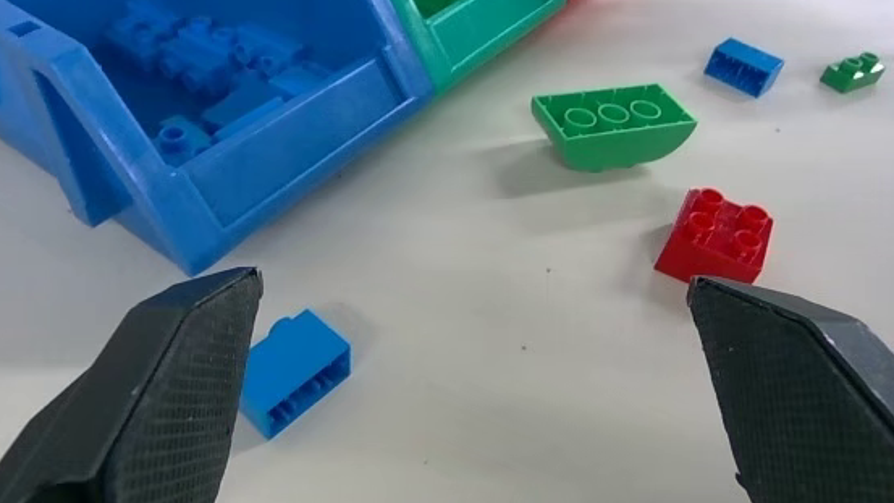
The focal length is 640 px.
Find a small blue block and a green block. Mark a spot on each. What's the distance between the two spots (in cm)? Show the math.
Small blue block: at (739, 63), depth ≈ 31.2 cm
Green block: at (634, 125), depth ≈ 25.7 cm
Gap in the image plane ≈ 8.2 cm
Depth gap = 31.2 - 25.7 = 5.5 cm
Total distance = √(gap in the image plane² + depth gap²) = √(8.2² + 5.5²) = 9.9 cm
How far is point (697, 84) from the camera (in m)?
0.315
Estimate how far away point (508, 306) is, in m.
0.210
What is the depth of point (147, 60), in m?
0.274
